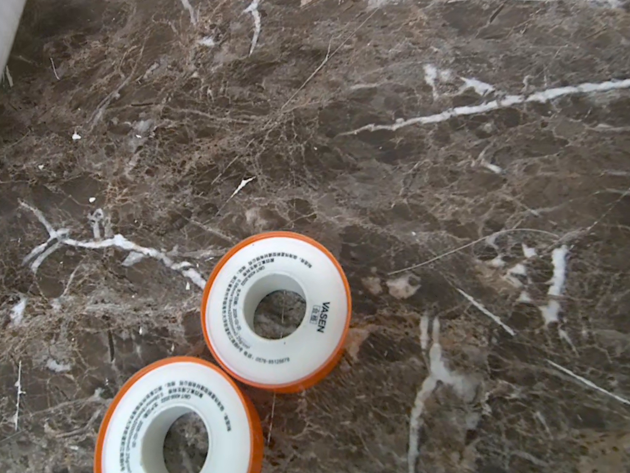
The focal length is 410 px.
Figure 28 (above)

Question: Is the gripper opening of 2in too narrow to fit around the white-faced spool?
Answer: yes

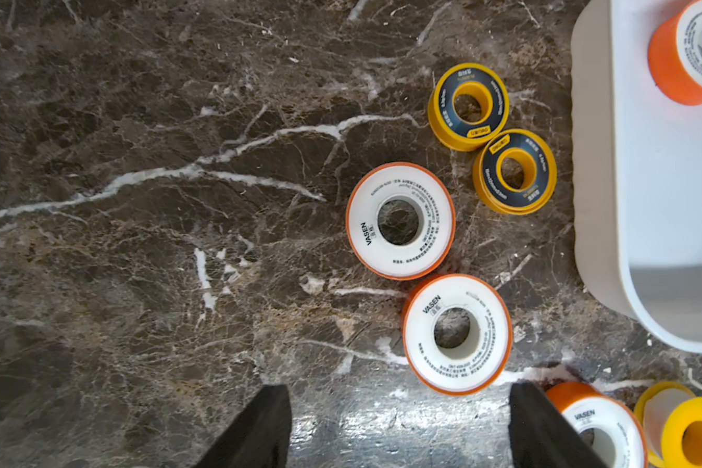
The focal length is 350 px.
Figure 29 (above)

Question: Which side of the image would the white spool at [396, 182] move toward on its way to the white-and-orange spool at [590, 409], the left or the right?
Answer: right

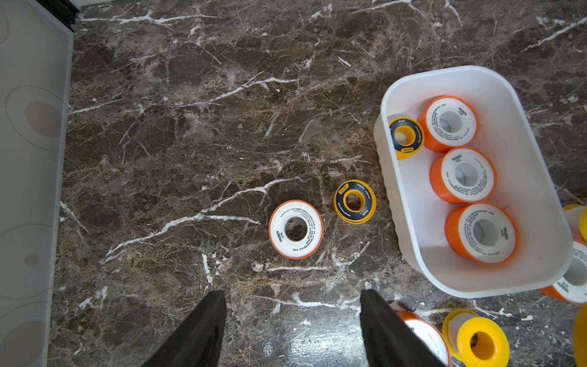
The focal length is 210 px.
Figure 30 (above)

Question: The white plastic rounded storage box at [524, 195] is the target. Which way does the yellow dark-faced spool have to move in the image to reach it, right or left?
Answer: right

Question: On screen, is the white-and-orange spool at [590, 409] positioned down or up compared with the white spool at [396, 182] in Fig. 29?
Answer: down

